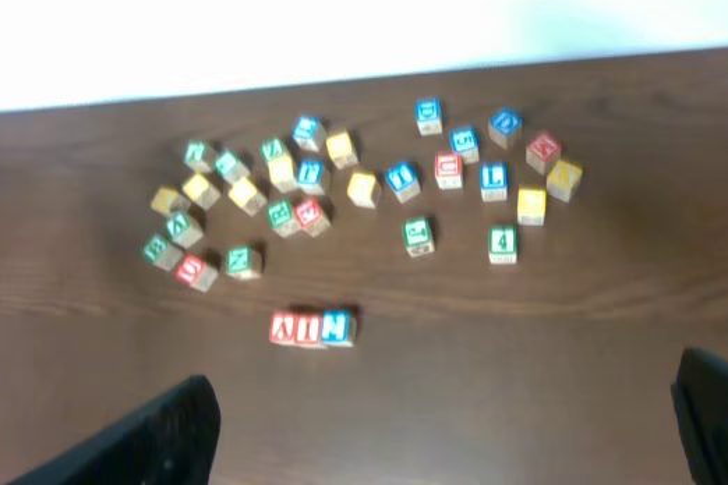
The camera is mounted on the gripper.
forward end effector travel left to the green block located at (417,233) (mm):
400
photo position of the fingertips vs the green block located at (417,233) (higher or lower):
lower
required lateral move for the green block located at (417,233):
left
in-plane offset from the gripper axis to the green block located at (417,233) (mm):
left: 18, then down: 146
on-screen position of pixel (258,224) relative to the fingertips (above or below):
above
